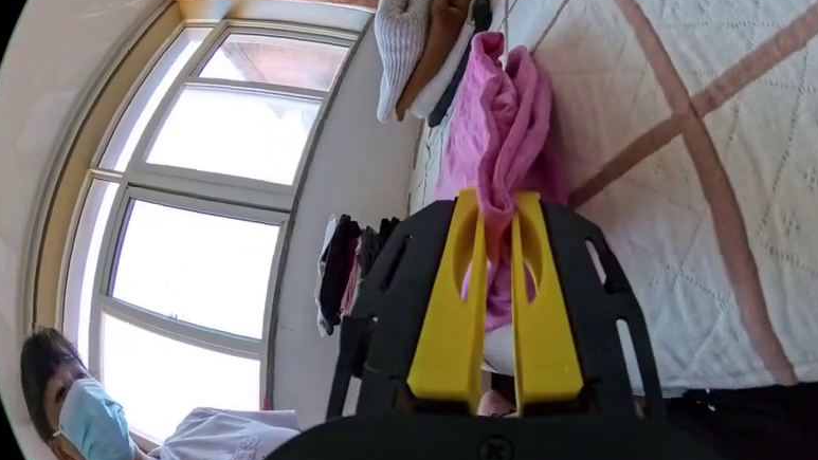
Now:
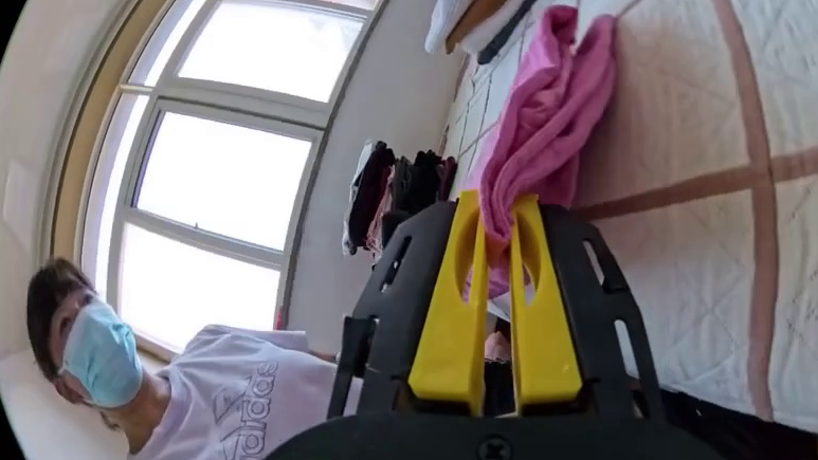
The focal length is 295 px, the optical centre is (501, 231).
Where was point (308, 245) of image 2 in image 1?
[284, 330]
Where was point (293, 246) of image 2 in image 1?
[270, 331]
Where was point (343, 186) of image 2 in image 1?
[312, 264]
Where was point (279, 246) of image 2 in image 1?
[257, 334]
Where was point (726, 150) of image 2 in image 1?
[647, 111]
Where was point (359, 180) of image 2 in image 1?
[326, 254]
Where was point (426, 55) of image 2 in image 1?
[380, 125]
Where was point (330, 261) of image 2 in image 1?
[308, 344]
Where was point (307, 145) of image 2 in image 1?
[275, 229]
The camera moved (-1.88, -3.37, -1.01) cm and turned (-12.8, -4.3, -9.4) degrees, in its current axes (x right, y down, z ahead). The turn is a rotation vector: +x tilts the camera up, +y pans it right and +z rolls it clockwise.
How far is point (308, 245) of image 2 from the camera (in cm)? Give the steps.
In image 1: (284, 330)
Lens distortion: too large to triangulate
Depth ≈ 107.5 cm
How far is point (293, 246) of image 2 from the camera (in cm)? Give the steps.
In image 1: (270, 331)
Lens distortion: too large to triangulate
Depth ≈ 105.4 cm
